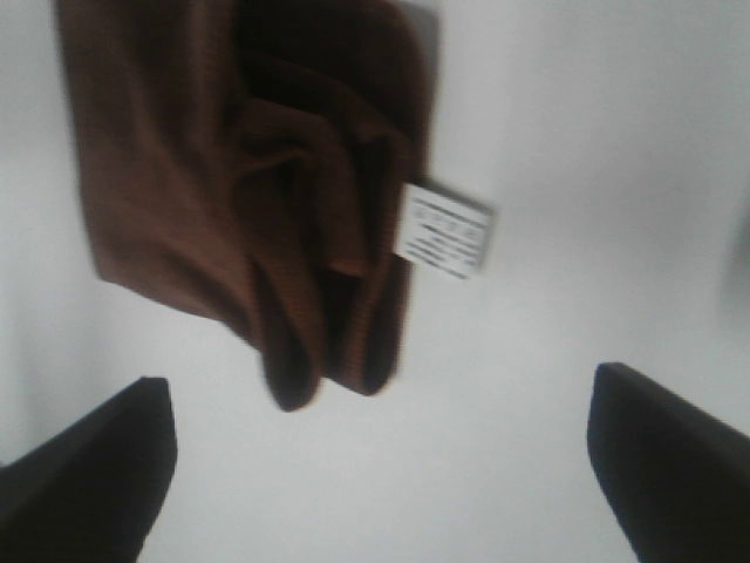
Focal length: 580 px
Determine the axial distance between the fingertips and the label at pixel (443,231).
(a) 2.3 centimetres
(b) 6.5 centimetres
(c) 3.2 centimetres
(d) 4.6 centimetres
(b) 6.5 centimetres

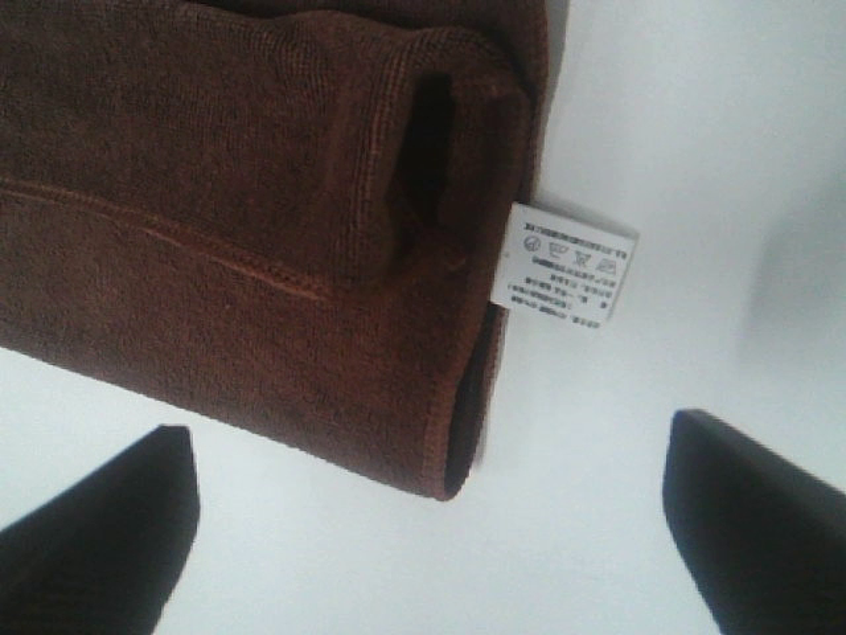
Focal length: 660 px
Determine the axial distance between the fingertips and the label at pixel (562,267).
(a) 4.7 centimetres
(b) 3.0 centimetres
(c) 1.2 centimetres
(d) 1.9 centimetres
(a) 4.7 centimetres

